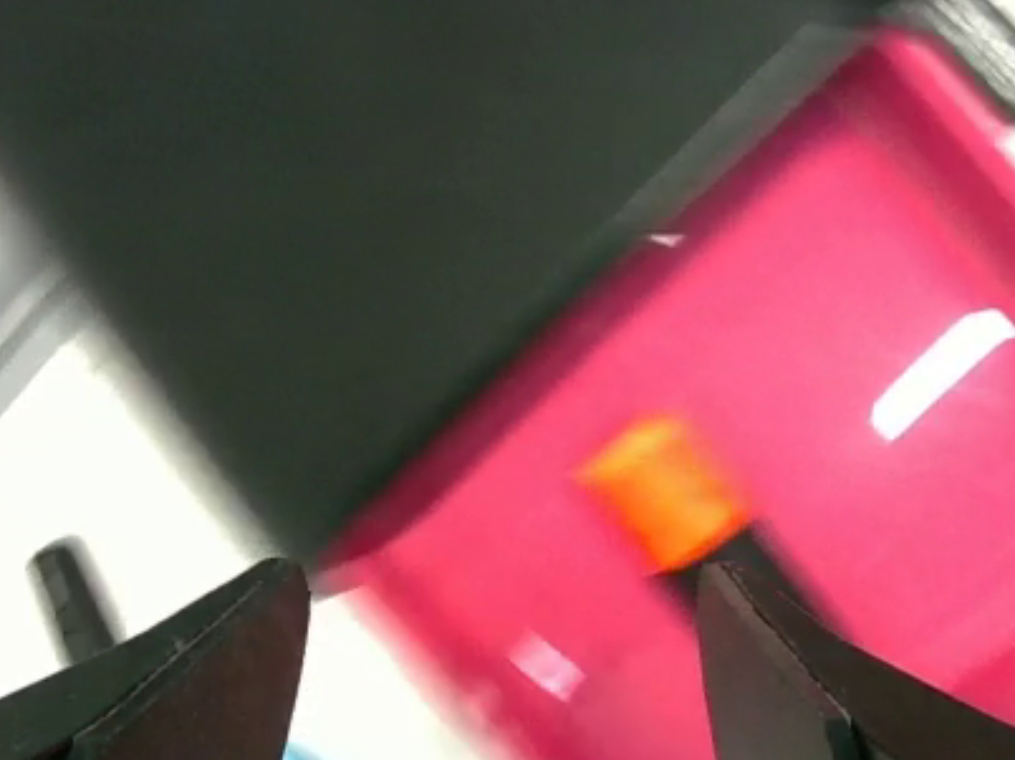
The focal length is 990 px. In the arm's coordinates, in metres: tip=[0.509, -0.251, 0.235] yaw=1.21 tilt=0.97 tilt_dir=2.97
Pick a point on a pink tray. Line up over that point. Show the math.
Pink tray: at (988, 470)
Where the gripper would land: (625, 560)
Gap right in the image ≈ 0.087 m
Gap up in the image ≈ 0.021 m
Image right, in the arm's axes = (cos(yaw), sin(yaw)) = (cos(1.21), sin(1.21)) = (0.353, 0.936)
Image up, in the arm's axes = (-sin(yaw), cos(yaw)) = (-0.936, 0.353)
Move = gap right × image right + gap up × image up = 0.087 × (0.353, 0.936) + 0.021 × (-0.936, 0.353) = (0.011, 0.089) m
New position = tip + move = (0.509, -0.251) + (0.011, 0.089) = (0.520, -0.162) m
Distance to move = √(0.011² + 0.089²) = 0.090 m
Lined up before the move (within 0.02 m)? 0.090 ≥ 0.02, so no
